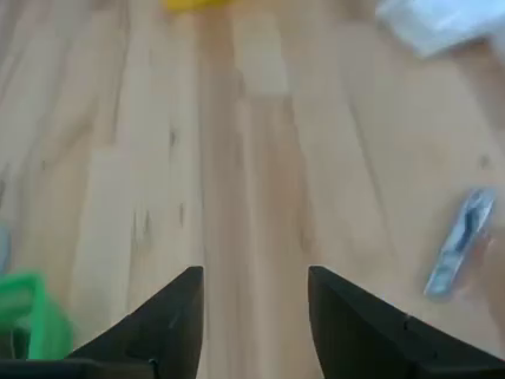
How much more must the gripper move forward for its fingers to be level with the tube, in millimetres? Approximately 114 mm.
If I wanted my jaws lined up with the tube, how far would I slide sideways, in millimetres? About 131 mm to the right.
